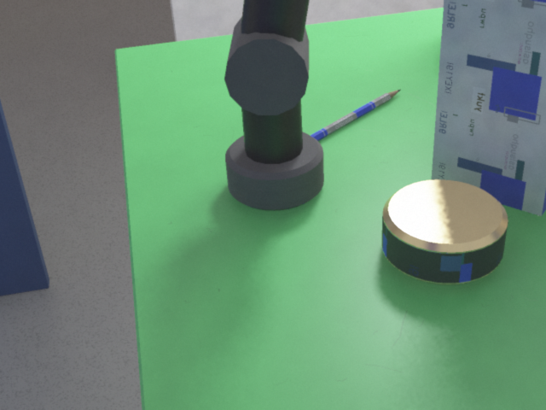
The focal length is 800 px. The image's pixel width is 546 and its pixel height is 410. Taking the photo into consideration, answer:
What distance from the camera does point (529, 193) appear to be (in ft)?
1.942

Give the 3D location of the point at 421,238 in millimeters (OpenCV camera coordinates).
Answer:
(98, 22, 524)

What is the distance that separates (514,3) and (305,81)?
14.8cm

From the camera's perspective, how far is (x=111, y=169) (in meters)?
2.151

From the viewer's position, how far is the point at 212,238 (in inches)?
23.45

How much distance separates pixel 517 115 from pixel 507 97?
0.049ft

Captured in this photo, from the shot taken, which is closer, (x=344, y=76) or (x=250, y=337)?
(x=250, y=337)

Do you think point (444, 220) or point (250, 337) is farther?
point (444, 220)

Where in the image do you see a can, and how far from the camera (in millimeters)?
(444, 231), 529 millimeters

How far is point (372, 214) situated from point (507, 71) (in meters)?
0.144

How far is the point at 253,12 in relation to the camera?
1.802 ft

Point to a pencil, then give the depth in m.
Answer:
(353, 115), 0.728 m

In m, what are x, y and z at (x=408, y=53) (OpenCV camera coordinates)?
(0.145, -0.162, 0.851)

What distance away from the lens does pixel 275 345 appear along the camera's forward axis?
49.9cm

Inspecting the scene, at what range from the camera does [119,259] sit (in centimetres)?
182.1

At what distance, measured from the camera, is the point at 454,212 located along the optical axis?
0.547 meters

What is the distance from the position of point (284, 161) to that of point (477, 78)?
155mm

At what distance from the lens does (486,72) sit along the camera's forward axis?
563 millimetres
